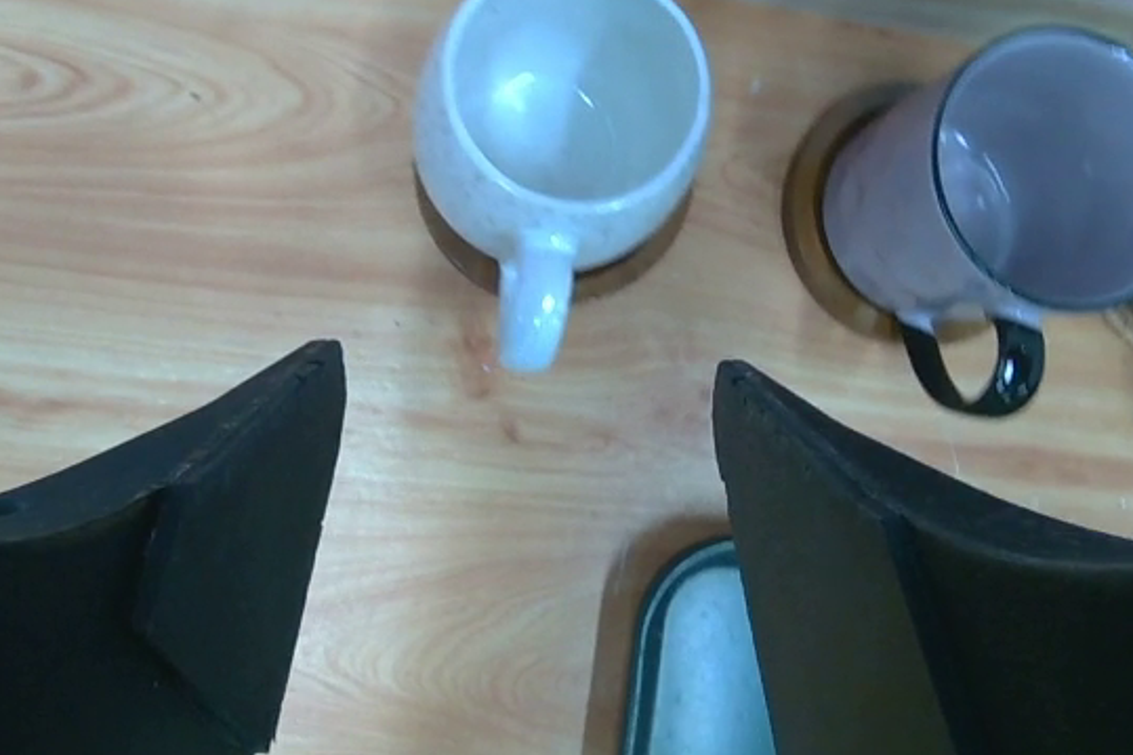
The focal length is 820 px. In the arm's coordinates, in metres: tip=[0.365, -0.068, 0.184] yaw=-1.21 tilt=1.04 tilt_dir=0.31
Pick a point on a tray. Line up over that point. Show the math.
Tray: at (696, 713)
Where the gripper would land: (486, 391)
Gap right in the image ≈ 0.083 m
Gap up in the image ≈ -0.119 m
Image right, in the arm's axes = (cos(yaw), sin(yaw)) = (cos(-1.21), sin(-1.21)) = (0.353, -0.936)
Image up, in the arm's axes = (-sin(yaw), cos(yaw)) = (0.936, 0.353)
Move = gap right × image right + gap up × image up = 0.083 × (0.353, -0.936) + (-0.119) × (0.936, 0.353) = (-0.082, -0.120) m
Target = tip + move = (0.365, -0.068) + (-0.082, -0.120) = (0.283, -0.188) m
Distance to move = √((-0.082)² + (-0.120)²) = 0.145 m
Lined up already (within 0.02 m)? 0.145 ≥ 0.02, so no
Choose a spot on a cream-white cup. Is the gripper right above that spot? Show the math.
Cream-white cup: at (562, 110)
Where the gripper would land: (486, 391)
Gap right in the image ≈ 0.024 m
Gap up in the image ≈ 0.108 m
Image right, in the arm's axes = (cos(yaw), sin(yaw)) = (cos(-1.21), sin(-1.21)) = (0.353, -0.936)
Image up, in the arm's axes = (-sin(yaw), cos(yaw)) = (0.936, 0.353)
Move = gap right × image right + gap up × image up = 0.024 × (0.353, -0.936) + 0.108 × (0.936, 0.353) = (0.110, 0.016) m
Target = tip + move = (0.365, -0.068) + (0.110, 0.016) = (0.475, -0.052) m
Distance to move = √(0.110² + 0.016²) = 0.111 m
Lined up (within 0.02 m)? 0.111 ≥ 0.02, so no
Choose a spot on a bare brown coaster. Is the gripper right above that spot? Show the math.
Bare brown coaster: at (856, 110)
Where the gripper would land: (486, 391)
Gap right in the image ≈ 0.146 m
Gap up in the image ≈ 0.117 m
Image right, in the arm's axes = (cos(yaw), sin(yaw)) = (cos(-1.21), sin(-1.21)) = (0.353, -0.936)
Image up, in the arm's axes = (-sin(yaw), cos(yaw)) = (0.936, 0.353)
Move = gap right × image right + gap up × image up = 0.146 × (0.353, -0.936) + 0.117 × (0.936, 0.353) = (0.161, -0.095) m
Target = tip + move = (0.365, -0.068) + (0.161, -0.095) = (0.526, -0.163) m
Distance to move = √(0.161² + (-0.095)²) = 0.187 m
Lined up (within 0.02 m)? 0.187 ≥ 0.02, so no
